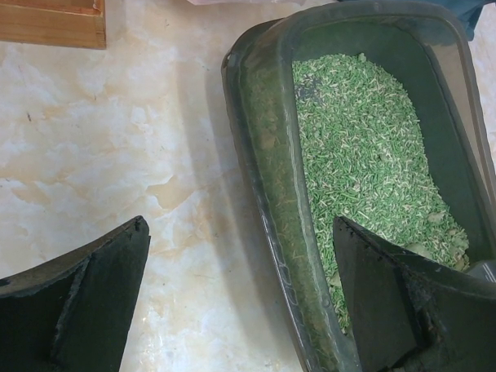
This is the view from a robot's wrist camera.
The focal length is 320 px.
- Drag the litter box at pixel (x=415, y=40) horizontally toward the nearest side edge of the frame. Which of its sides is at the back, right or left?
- Left.
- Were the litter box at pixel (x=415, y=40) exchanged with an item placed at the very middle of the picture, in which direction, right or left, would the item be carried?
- Right.
